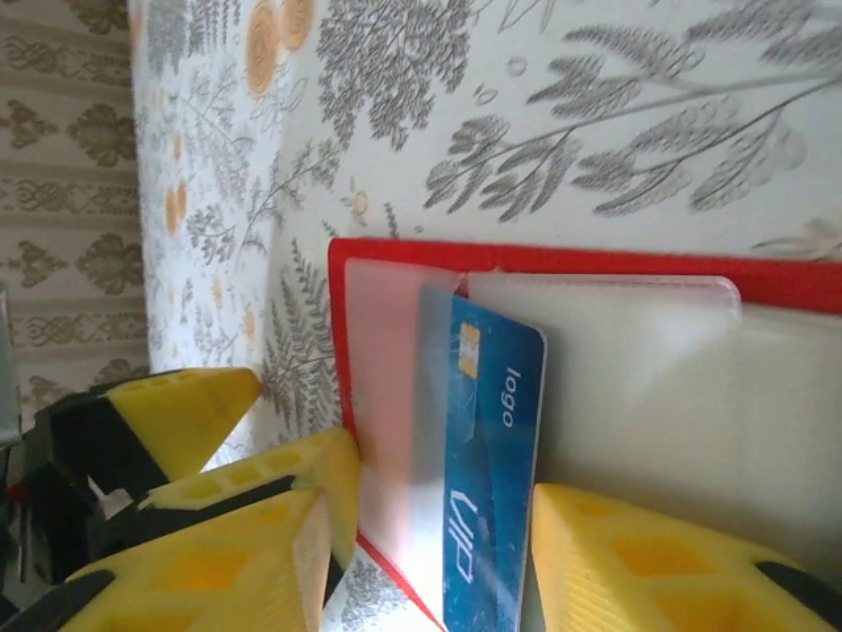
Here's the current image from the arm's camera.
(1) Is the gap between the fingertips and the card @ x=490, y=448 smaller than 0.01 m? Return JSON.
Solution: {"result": false}
